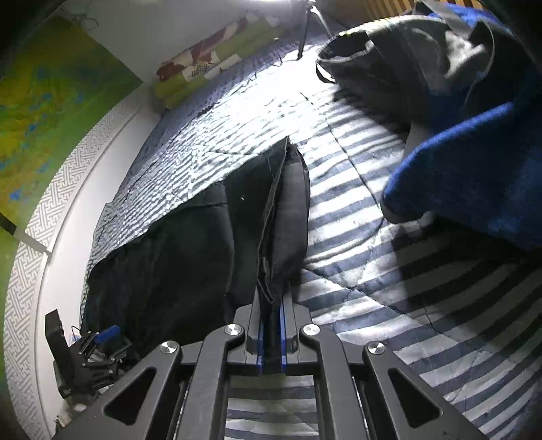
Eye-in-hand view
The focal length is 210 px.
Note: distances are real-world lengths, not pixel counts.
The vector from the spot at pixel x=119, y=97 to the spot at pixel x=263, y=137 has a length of 129.1cm.
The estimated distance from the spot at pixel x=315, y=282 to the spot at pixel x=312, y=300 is 1.5cm.
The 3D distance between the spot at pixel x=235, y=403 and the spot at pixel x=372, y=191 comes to 24.7cm.
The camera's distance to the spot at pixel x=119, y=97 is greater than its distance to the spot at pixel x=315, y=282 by 68.8cm.
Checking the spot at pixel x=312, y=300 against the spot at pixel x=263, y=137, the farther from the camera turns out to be the spot at pixel x=263, y=137.
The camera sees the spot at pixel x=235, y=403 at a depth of 14.6cm.
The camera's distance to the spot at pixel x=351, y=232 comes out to 17.6cm.
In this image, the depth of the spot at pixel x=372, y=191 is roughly 18.3cm.
